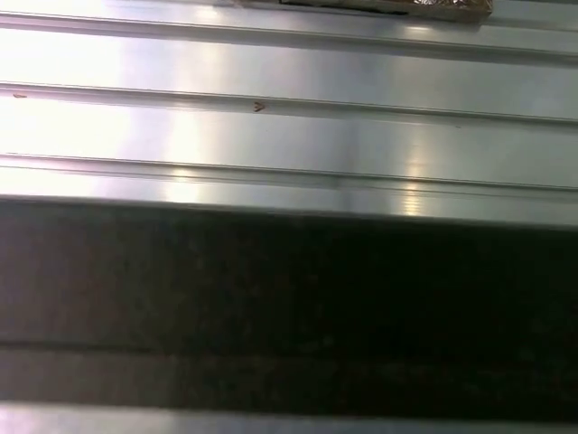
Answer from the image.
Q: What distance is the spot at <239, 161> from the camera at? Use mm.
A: 199 mm
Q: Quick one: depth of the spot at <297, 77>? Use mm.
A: 203 mm
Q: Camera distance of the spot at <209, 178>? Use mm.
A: 198 mm
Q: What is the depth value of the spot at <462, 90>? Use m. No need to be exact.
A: 0.20 m
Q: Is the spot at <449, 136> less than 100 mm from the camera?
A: No
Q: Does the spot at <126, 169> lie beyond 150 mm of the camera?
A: Yes
